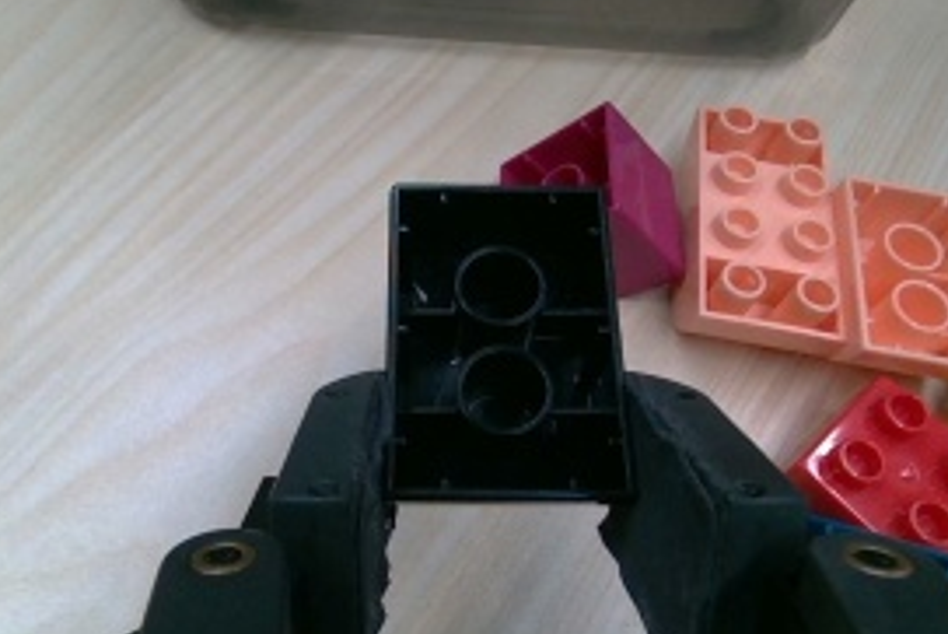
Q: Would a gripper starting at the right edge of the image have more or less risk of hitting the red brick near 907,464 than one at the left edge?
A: More
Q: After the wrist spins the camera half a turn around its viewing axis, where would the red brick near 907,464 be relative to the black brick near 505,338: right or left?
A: Left
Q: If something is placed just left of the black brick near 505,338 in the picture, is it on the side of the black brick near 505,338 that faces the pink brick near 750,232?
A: No
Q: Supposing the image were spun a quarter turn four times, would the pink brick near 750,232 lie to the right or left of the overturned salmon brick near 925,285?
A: Left
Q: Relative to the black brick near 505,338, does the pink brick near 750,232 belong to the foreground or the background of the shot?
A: The background
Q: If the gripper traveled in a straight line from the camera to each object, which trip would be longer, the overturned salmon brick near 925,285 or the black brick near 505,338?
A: The overturned salmon brick
